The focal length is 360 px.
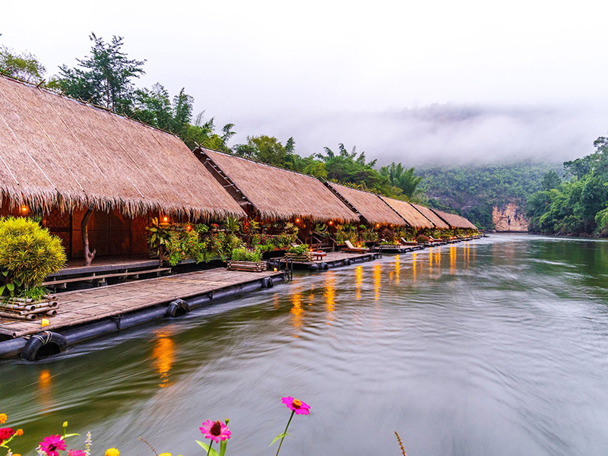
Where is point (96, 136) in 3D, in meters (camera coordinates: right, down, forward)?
(-6.10, -2.69, 10.52)

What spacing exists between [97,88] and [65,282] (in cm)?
3121

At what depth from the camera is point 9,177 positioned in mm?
7137

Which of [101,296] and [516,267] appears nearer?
[101,296]

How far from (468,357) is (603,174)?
8429 cm

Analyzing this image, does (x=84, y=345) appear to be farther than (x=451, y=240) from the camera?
No

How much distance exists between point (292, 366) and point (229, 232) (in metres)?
8.95

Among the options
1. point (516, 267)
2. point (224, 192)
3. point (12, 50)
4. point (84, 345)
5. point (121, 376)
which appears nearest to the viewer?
point (121, 376)

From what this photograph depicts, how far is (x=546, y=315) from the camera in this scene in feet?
27.3

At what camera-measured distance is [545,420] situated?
4027 millimetres

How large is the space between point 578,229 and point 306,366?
85684 mm

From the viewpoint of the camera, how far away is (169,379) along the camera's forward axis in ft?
15.9

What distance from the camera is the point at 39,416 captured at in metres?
3.91

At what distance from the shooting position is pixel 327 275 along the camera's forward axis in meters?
14.6

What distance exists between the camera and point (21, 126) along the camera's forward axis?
8.55 metres

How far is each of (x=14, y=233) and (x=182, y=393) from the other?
12.3 ft

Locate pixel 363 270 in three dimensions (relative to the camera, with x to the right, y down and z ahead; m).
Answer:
(2.77, 1.96, 16.64)

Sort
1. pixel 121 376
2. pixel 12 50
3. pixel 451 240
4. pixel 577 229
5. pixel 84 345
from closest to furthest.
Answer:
pixel 121 376 < pixel 84 345 < pixel 12 50 < pixel 451 240 < pixel 577 229

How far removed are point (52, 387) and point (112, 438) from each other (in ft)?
4.93

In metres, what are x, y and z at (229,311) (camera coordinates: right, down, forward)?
(-1.74, 1.95, 8.40)

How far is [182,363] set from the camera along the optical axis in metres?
5.37

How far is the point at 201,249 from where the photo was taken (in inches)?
471

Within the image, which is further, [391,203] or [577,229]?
[577,229]
